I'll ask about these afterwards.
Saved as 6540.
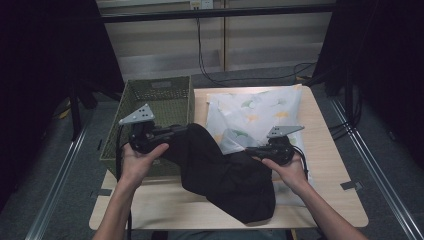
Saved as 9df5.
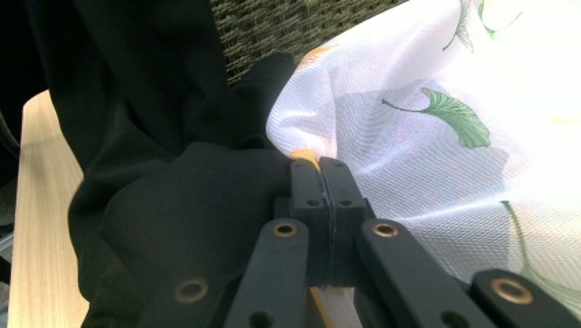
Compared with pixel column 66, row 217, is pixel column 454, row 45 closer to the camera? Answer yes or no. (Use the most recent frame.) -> yes
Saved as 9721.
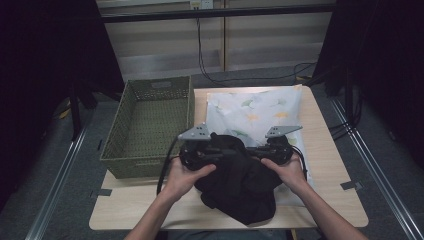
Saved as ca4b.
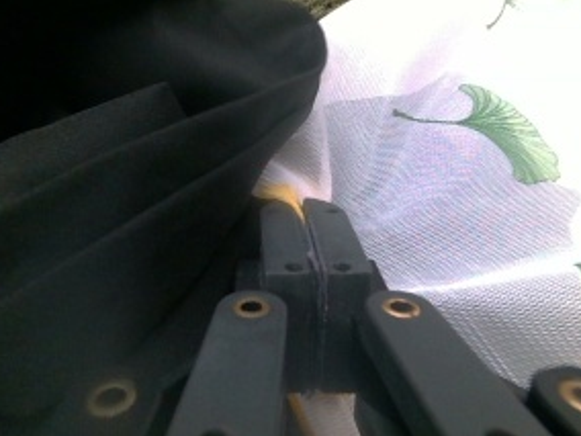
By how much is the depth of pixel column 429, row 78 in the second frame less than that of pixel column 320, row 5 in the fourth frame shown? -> 97 mm
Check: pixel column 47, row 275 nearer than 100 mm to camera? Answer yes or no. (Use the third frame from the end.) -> no
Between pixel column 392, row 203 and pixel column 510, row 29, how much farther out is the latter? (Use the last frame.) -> 32 mm
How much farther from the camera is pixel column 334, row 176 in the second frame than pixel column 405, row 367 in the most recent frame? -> 32 mm
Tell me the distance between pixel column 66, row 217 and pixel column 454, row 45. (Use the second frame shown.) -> 330 mm
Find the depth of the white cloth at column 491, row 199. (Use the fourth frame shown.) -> 177 mm
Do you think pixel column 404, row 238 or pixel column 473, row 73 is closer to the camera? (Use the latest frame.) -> pixel column 404, row 238
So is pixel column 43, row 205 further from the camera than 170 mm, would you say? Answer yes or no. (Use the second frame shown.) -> yes
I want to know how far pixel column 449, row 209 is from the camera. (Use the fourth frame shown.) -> 178 mm
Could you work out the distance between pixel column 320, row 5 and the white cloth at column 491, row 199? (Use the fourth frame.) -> 179 mm
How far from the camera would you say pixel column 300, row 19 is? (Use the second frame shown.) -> 269 mm
